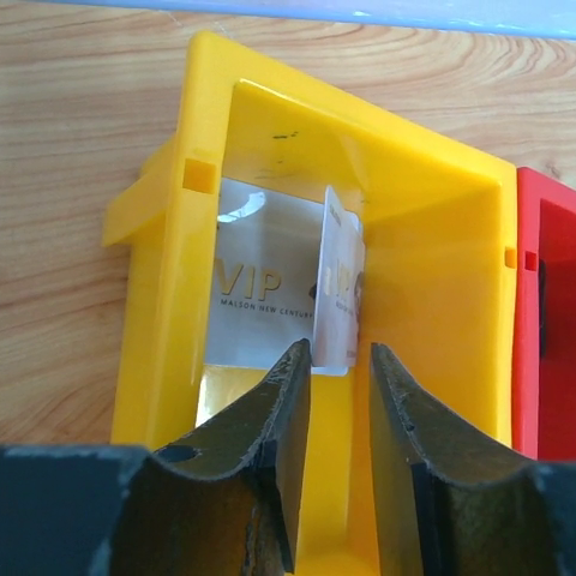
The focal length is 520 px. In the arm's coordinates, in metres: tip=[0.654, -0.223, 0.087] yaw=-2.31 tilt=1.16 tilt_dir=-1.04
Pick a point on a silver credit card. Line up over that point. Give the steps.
Silver credit card: at (264, 282)
Where the gripper would land: (246, 360)
Offset right in the picture ≈ -0.001 m
Offset up in the picture ≈ 0.028 m
Picture right, in the arm's axes = (cos(yaw), sin(yaw)) = (cos(-2.31), sin(-2.31)) = (-0.674, -0.739)
Picture up, in the arm's axes = (-sin(yaw), cos(yaw)) = (0.739, -0.674)
Move = offset right * picture right + offset up * picture up = -0.001 * (-0.674, -0.739) + 0.028 * (0.739, -0.674) = (0.021, -0.018) m
Goal = tip + move = (0.654, -0.223) + (0.021, -0.018) = (0.675, -0.241) m
Distance to move = sqrt(0.021^2 + (-0.018)^2) = 0.028 m
Lined up already (within 0.02 m)? 0.028 >= 0.02, so no
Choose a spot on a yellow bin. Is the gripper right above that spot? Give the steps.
Yellow bin: at (162, 300)
Where the gripper would land: (246, 360)
Offset right in the picture ≈ -0.055 m
Offset up in the picture ≈ 0.008 m
Picture right, in the arm's axes = (cos(yaw), sin(yaw)) = (cos(-2.31), sin(-2.31)) = (-0.674, -0.739)
Picture up, in the arm's axes = (-sin(yaw), cos(yaw)) = (0.739, -0.674)
Move = offset right * picture right + offset up * picture up = -0.055 * (-0.674, -0.739) + 0.008 * (0.739, -0.674) = (0.043, 0.035) m
Goal = tip + move = (0.654, -0.223) + (0.043, 0.035) = (0.697, -0.188) m
Distance to move = sqrt(0.043^2 + 0.035^2) = 0.055 m
Lined up (within 0.02 m)? 0.055 >= 0.02, so no
